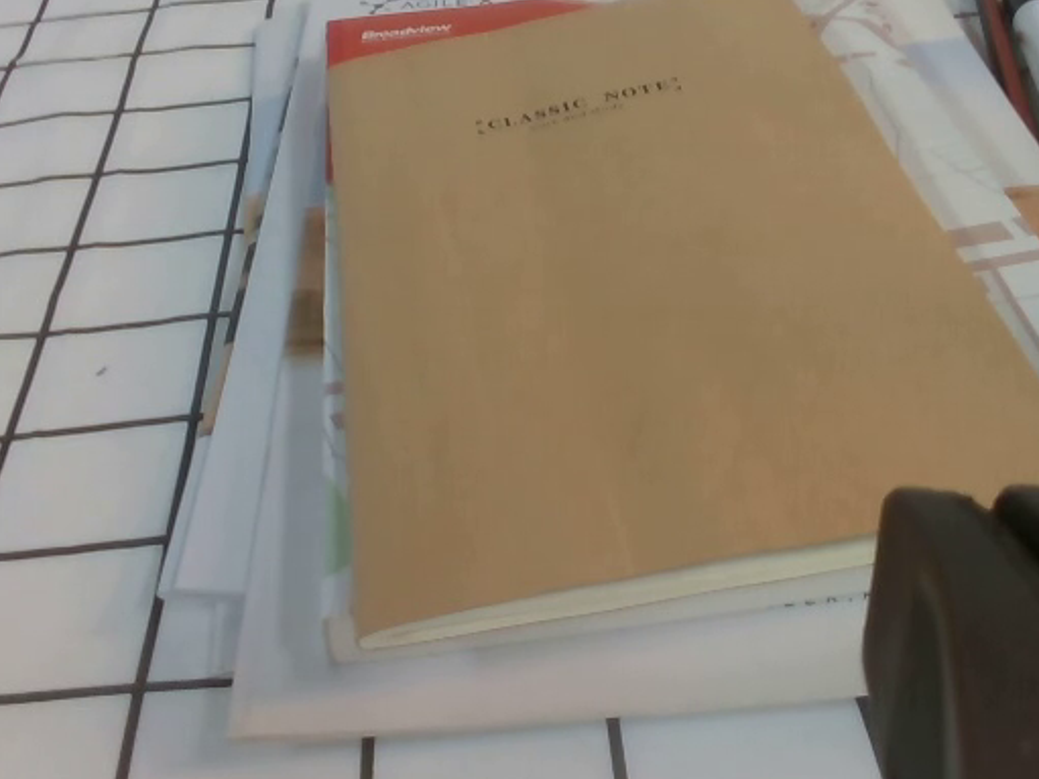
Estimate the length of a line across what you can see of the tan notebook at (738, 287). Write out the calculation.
Physical size ≈ 14.0 cm
Endpoints: (343, 334), (961, 261)
Apparent size = √((961 - 343)² + (334 - 261)²) = 622 px
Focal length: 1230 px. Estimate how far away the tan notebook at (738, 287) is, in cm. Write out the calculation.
Depth = focal length · physical size / apparent size = 1230 · 14.0 / 622 = 27.7 cm
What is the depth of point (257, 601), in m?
0.255
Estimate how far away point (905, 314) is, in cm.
26.6
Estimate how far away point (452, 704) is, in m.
0.238
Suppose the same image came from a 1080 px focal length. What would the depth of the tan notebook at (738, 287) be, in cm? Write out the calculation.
Depth = focal length · physical size / apparent size = 1080 · 14.0 / 622 = 24.3 cm
